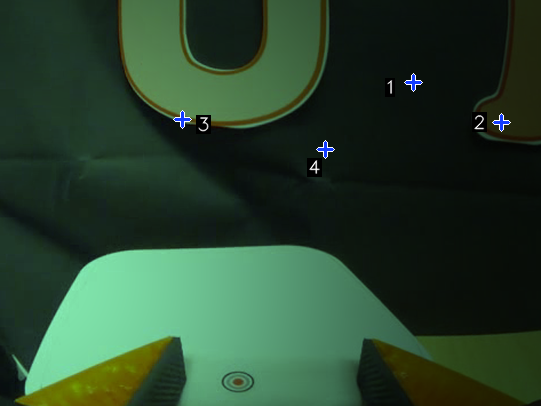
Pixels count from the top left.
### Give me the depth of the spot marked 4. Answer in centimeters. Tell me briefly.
About 44.6 centimeters.

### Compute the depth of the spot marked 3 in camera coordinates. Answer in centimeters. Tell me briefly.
Depth: 44.9 centimeters.

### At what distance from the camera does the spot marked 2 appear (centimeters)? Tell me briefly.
Its depth is about 35.3 centimeters.

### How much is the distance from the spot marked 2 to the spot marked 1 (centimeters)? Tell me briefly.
About 12.0 centimeters, straight-line.

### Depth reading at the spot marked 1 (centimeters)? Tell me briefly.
The depth is 36.8 centimeters.

